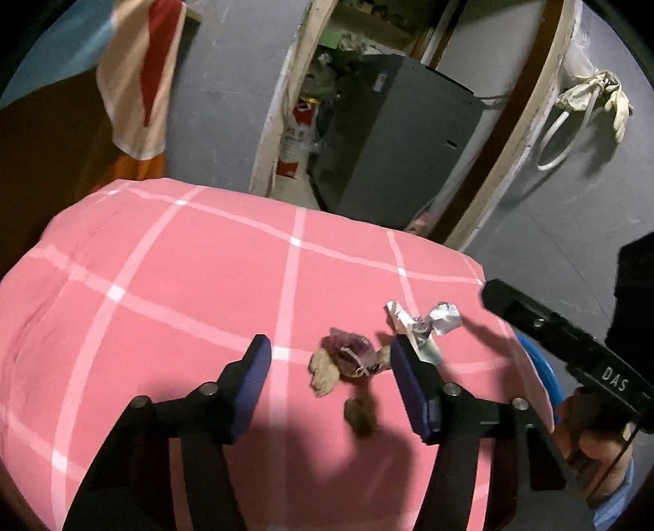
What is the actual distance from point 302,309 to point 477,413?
0.410 feet

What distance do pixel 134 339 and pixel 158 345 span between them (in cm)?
1.4

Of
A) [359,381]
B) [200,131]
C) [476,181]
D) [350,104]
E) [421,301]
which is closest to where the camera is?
[359,381]

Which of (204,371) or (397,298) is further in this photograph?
(397,298)

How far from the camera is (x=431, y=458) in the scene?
0.110m

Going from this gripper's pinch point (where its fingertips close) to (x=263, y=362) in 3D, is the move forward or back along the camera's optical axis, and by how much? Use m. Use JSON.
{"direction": "back", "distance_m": 0.028}

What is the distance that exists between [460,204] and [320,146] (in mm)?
894

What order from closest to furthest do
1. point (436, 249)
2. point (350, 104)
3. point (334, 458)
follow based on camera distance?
point (334, 458), point (436, 249), point (350, 104)

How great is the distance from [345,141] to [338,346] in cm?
111.2

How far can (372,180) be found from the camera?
99.9cm

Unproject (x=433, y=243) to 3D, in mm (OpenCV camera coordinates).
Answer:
(134, -41, 299)

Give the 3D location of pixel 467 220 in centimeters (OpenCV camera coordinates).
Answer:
(50.4, -19.8, 79.2)

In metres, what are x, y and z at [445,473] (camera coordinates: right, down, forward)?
(0.029, 0.049, 0.042)

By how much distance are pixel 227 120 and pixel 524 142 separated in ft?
2.841

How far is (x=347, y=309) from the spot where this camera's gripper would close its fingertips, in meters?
0.052

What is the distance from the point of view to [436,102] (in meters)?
0.757

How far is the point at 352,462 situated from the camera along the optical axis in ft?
0.331

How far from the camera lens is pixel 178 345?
0.110 metres

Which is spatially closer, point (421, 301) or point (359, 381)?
point (359, 381)

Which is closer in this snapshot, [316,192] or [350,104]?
[350,104]

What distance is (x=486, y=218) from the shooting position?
753mm

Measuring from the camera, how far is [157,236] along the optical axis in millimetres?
142

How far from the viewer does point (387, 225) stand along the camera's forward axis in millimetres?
1212

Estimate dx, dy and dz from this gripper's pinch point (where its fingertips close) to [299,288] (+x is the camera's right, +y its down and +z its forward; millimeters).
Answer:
(-20, -25, 47)

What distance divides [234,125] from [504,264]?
0.939 metres

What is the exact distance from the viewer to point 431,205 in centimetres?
111.2

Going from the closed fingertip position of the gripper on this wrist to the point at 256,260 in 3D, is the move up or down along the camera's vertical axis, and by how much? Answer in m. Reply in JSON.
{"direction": "up", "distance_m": 0.045}
